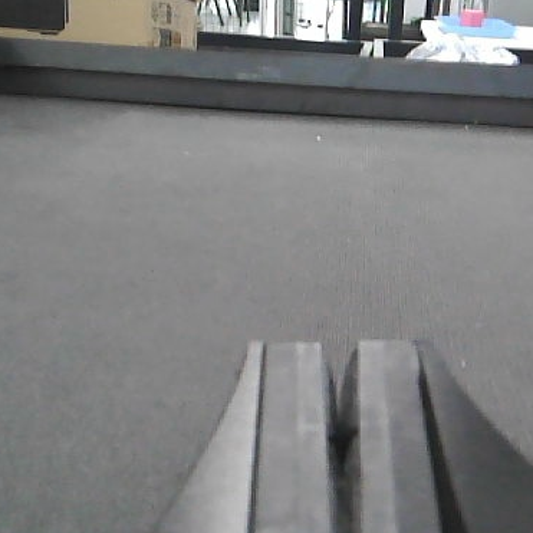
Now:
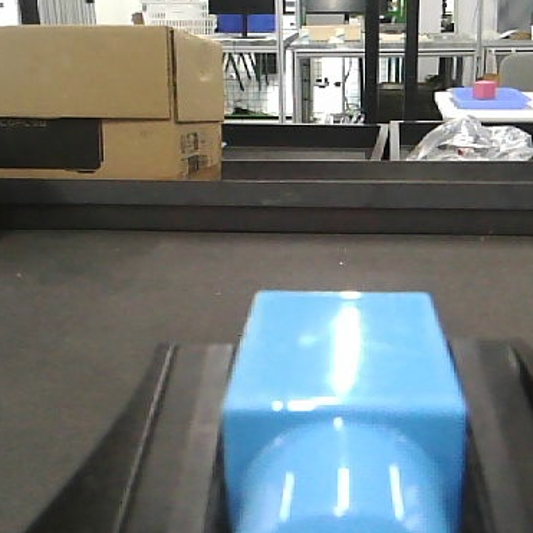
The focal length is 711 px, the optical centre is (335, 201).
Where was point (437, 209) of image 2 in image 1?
[422, 93]
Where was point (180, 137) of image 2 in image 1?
[152, 3]
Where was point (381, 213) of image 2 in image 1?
[363, 95]
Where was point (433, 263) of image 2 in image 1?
[415, 143]
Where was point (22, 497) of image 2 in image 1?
out of view
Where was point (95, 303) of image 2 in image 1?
[53, 154]
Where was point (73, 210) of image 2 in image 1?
[34, 74]
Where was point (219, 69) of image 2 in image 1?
out of view
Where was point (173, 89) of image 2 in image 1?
out of view
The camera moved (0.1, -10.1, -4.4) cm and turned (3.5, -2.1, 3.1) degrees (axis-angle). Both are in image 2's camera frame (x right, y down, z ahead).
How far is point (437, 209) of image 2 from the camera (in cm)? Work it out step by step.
Match in image 1: (422, 93)
Lens distortion: small
With the camera's turn undone = (422, 93) rotated by (-3.5, 2.1, -3.1) degrees = (443, 131)
Disparity in y = 131 − 209 = -78 px
Pixels from centre = 131 − 201 = -70 px
Depth = (focal length × move down − pixels from centre × move ahead) / disparity = (711 × (-10.1) − (-70) × (-4.4)) / (-78) = (-7181.1 − 308) / (-78) = -7489.1 / (-78) = 96.0 cm
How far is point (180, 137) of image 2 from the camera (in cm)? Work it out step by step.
Match in image 1: (152, 3)
Lens distortion: small
With the camera's turn undone = (152, 3) rotated by (-3.5, 2.1, -3.1) degrees = (173, 60)
Disparity in y = 60 − 137 = -77 px
Pixels from centre = 60 − 201 = -141 px
Depth = (focal length × move down − pixels from centre × move ahead) / disparity = (711 × (-10.1) − (-141) × (-4.4)) / (-77) = (-7181.1 − 620.4) / (-77) = -7801.5 / (-77) = 101.3 cm
